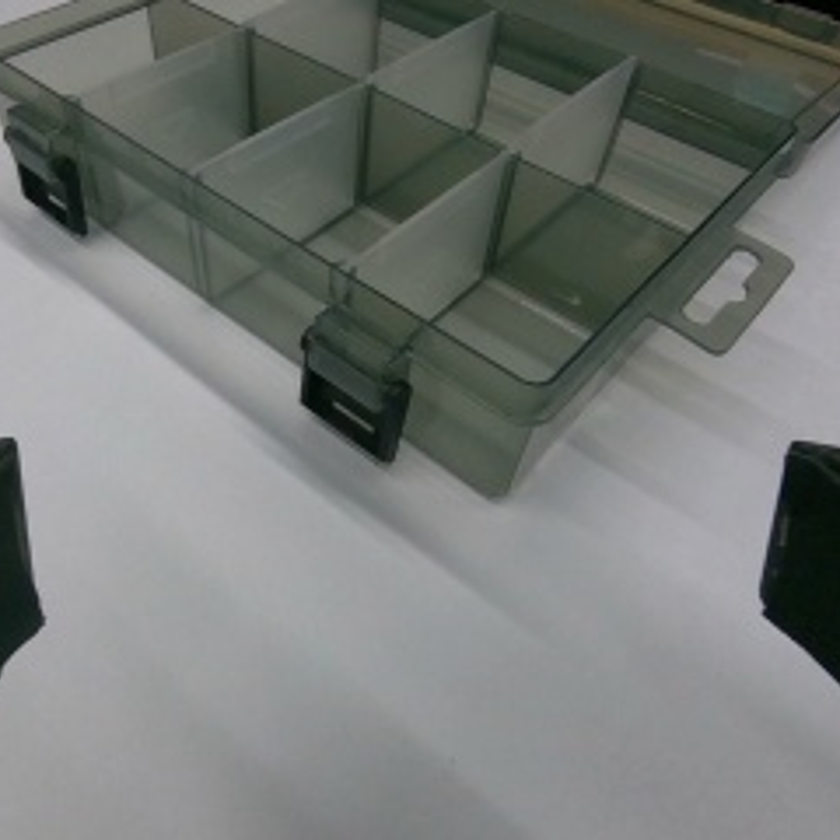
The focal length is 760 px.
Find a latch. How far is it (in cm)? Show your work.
Pixel: (47, 169)
Endpoints: (26, 110), (66, 229)
Apparent size = sqrt((66 - 26)**2 + (229 - 110)**2) = 126 px
Actual size ~ 3.4 cm
Depth = focal length * actual size / apparent size = 760 * 3.4 / 126 = 20.5 cm
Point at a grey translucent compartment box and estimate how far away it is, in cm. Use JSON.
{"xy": [309, 131], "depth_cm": 20.3}
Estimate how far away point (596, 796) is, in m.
0.14
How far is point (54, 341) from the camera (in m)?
0.20
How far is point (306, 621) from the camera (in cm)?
15.5
